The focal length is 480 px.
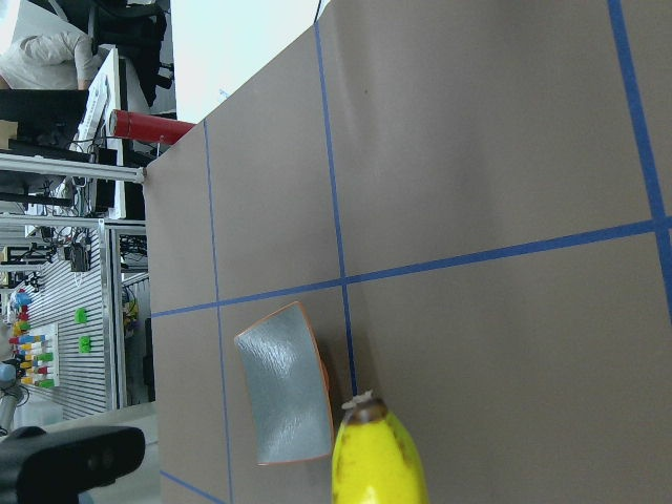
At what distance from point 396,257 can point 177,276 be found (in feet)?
2.341

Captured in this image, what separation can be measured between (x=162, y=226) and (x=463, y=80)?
3.035 ft

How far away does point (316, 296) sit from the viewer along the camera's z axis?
0.747 meters

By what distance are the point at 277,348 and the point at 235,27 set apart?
0.829 meters

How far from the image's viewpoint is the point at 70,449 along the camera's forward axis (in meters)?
0.229

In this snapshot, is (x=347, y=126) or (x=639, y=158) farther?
(x=347, y=126)

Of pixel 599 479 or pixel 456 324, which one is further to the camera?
pixel 456 324

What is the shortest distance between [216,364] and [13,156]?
2.322 ft

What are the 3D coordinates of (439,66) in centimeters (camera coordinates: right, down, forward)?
(12.1, -21.5, 56.6)

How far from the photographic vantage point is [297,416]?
68.6 centimetres

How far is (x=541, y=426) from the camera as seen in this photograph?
0.471 meters

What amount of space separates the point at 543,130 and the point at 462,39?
15.2cm

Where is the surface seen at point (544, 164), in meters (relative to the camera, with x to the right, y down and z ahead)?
(0.202, -0.084, 0.470)

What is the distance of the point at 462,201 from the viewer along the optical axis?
54.2 cm

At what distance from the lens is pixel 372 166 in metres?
0.653

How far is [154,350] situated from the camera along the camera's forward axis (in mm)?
1286

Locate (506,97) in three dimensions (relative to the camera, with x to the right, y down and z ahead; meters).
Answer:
(0.176, -0.158, 0.500)

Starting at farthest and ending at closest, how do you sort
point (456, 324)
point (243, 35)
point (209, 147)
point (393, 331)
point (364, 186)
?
point (243, 35)
point (209, 147)
point (364, 186)
point (393, 331)
point (456, 324)

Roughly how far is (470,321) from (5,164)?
1143 millimetres

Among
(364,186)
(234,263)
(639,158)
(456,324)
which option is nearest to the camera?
(639,158)

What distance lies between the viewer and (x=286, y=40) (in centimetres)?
100.2

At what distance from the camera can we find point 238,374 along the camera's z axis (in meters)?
0.935
